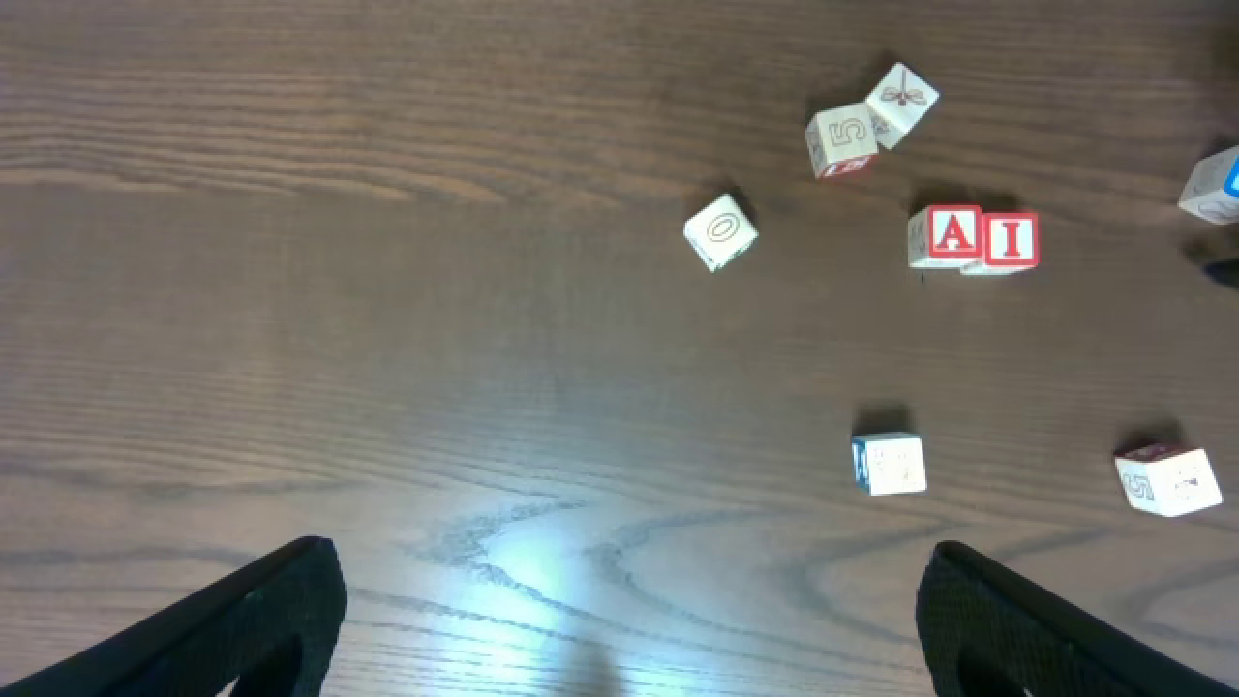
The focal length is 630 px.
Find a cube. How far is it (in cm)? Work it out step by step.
Position in the image: (721, 233)
Edge pixels: (695, 250), (743, 215)
Size in pixels = sqrt((743 - 695)**2 + (250 - 215)**2) = 59 px
Physical size ~ 3.4 cm
Depth = focal length * physical size / size in pixels = 630 * 3.4 / 59 = 36.3 cm
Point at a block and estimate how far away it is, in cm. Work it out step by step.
Position in the image: (1172, 490)
Edge pixels: (1158, 445), (1179, 513)
Size in pixels = sqrt((1179 - 1158)**2 + (513 - 445)**2) = 71 px
Physical size ~ 3.7 cm
Depth = focal length * physical size / size in pixels = 630 * 3.7 / 71 = 32.8 cm
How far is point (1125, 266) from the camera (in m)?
0.369
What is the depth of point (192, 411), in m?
0.403
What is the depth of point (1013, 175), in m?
0.375
